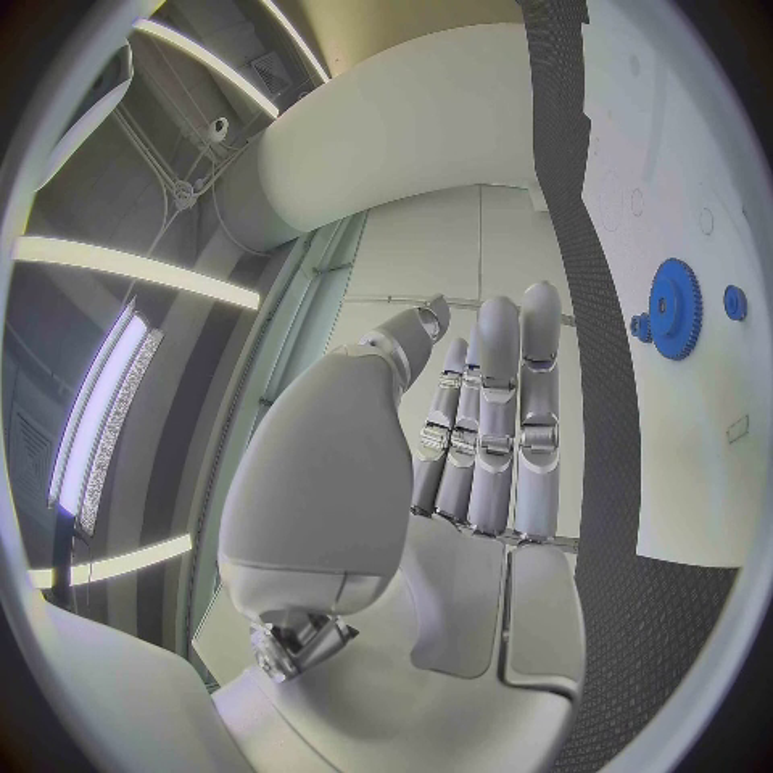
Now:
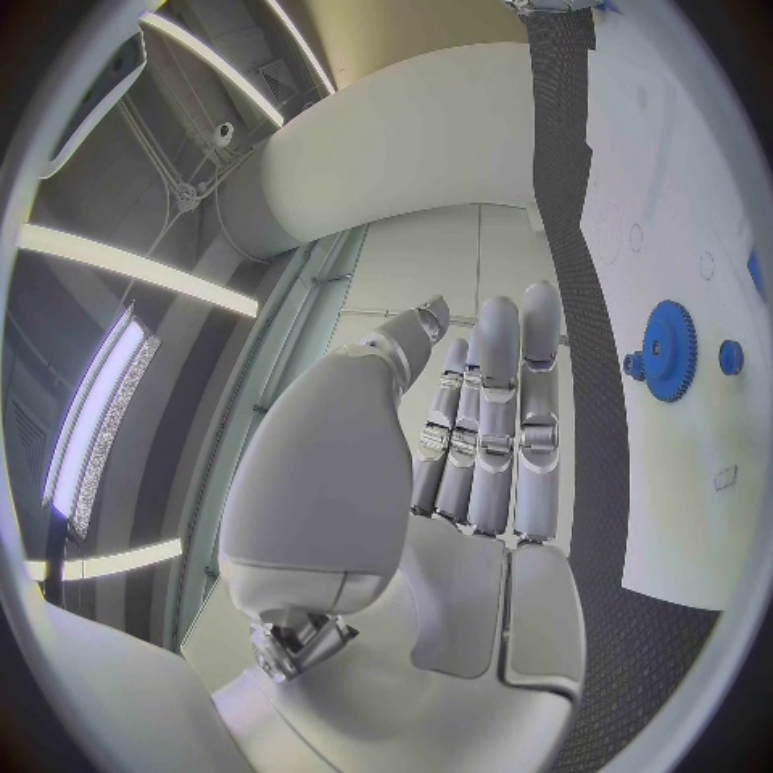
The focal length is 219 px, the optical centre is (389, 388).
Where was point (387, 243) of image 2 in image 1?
[387, 229]
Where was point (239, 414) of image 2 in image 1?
[244, 409]
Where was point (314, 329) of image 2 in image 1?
[317, 318]
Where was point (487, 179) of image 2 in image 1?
[486, 160]
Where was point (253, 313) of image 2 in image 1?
[255, 306]
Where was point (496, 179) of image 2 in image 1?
[496, 159]
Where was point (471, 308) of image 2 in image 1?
[473, 291]
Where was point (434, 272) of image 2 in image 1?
[435, 256]
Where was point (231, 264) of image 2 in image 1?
[231, 259]
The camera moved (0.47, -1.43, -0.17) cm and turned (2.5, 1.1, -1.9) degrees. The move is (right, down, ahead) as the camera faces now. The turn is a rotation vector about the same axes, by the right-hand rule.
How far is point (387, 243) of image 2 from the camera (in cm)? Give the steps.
Same point in image 1: (387, 229)
Lens distortion: too large to triangulate
Depth by eye ≈ 153.4 cm
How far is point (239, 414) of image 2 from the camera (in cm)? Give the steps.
Same point in image 1: (244, 409)
Lens distortion: too large to triangulate
Depth by eye ≈ 148.4 cm
